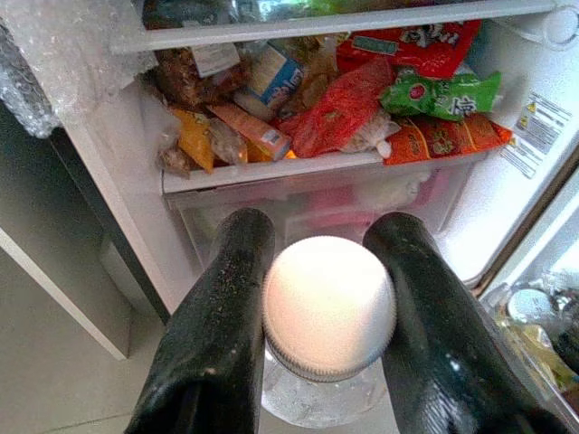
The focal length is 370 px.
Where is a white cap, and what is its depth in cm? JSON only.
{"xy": [328, 294], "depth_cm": 7.5}
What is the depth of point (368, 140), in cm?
56.1
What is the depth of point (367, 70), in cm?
53.9
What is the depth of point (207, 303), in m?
0.064
